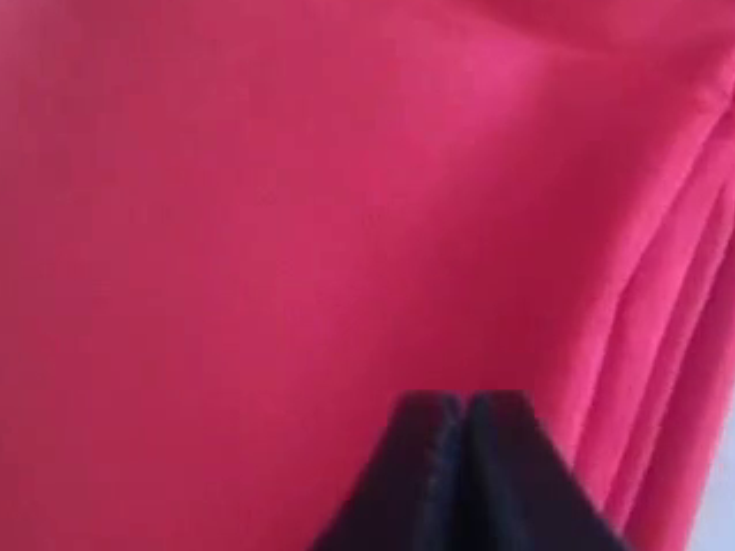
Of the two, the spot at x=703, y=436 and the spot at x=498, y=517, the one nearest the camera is the spot at x=498, y=517.
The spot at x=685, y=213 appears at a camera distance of 26.4 centimetres.
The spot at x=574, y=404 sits 26.2 centimetres from the camera.
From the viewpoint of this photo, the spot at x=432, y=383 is 27.5 centimetres away.
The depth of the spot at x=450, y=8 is 28.2 centimetres.
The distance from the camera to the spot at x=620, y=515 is 26.9 centimetres.
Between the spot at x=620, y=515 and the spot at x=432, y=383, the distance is 5.3 centimetres.
